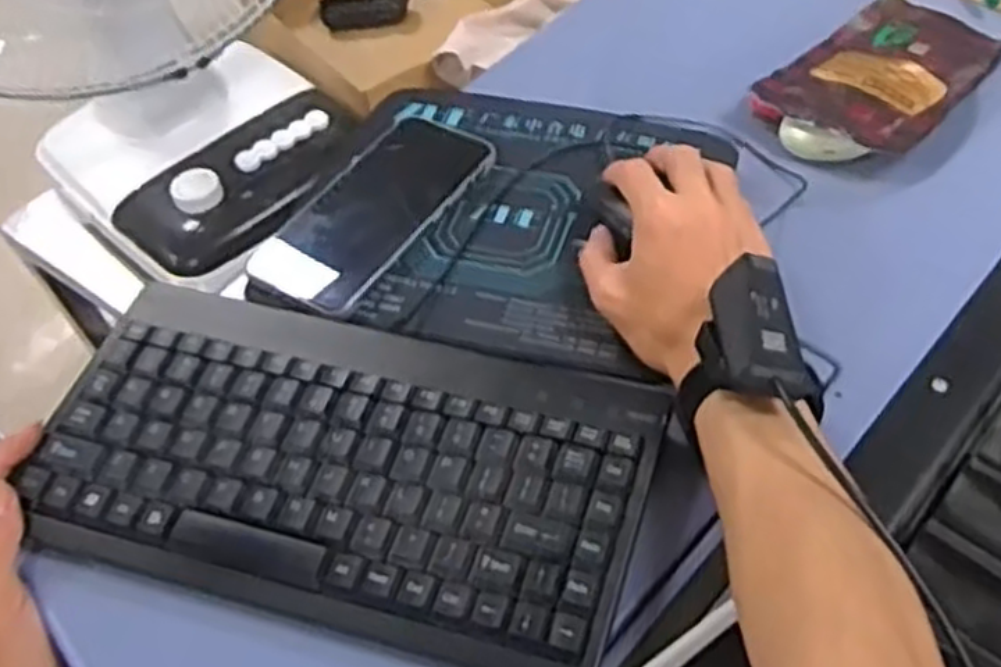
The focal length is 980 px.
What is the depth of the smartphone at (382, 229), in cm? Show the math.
Opposite edges: (448, 127), (281, 304)
Real span parallel to the image plane ≈ 14.8 cm
Span in pixels = √((448 - 281)² + (304 - 127)²) = 243 px
Depth = focal length · real span / span in pixels = 980 · 14.8 / 243 = 59.7 cm
